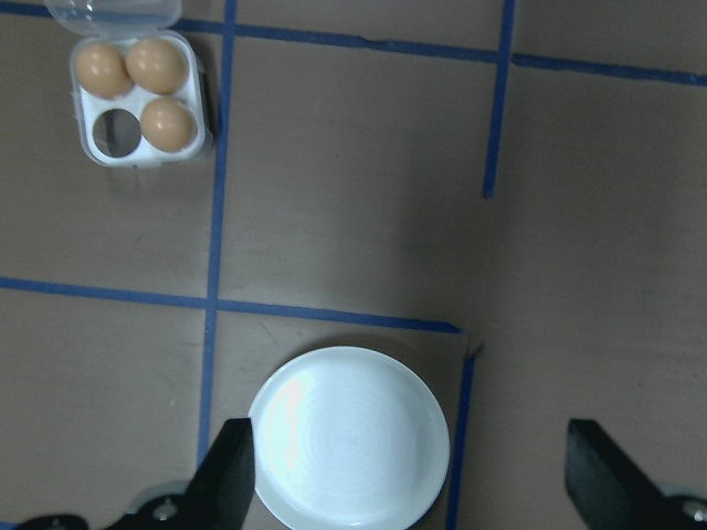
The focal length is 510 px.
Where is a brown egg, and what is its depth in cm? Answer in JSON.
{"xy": [99, 66], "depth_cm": 39.0}
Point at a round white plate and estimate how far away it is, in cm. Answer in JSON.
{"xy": [351, 433], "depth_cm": 47.2}
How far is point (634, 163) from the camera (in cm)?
45.0
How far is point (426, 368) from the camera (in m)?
0.470
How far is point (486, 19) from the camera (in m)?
0.439
